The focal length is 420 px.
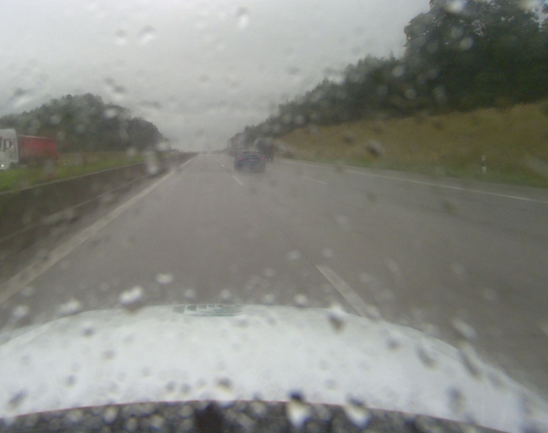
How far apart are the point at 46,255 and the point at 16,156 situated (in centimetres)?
3034

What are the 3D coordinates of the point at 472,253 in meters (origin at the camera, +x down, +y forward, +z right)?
(0.44, 6.63, 2.66)

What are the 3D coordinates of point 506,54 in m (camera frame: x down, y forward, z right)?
(-22.87, 62.61, 31.82)

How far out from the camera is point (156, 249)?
6.49 metres

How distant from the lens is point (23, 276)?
496 centimetres

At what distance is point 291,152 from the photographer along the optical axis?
6423 centimetres

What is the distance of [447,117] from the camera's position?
135 ft

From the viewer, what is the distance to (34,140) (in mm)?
33456

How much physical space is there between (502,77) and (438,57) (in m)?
8.81

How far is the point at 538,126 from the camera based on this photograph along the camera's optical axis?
26.4 metres

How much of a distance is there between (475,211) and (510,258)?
428 cm

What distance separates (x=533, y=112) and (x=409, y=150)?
9.17 metres

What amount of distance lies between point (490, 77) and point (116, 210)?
6747cm

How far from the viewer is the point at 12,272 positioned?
5.09 m

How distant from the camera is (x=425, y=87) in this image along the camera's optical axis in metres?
70.5

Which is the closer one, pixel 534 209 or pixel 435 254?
pixel 435 254

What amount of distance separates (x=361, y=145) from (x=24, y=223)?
44.1 m

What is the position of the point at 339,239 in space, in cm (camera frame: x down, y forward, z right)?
(31, 727, 97)

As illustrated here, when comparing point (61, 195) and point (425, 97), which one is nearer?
point (61, 195)

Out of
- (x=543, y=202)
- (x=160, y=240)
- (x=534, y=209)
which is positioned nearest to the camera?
(x=160, y=240)

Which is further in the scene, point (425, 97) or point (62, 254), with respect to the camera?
point (425, 97)

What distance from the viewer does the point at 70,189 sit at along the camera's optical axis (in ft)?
29.0

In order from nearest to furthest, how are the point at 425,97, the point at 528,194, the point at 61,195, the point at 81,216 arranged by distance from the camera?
the point at 61,195 → the point at 81,216 → the point at 528,194 → the point at 425,97
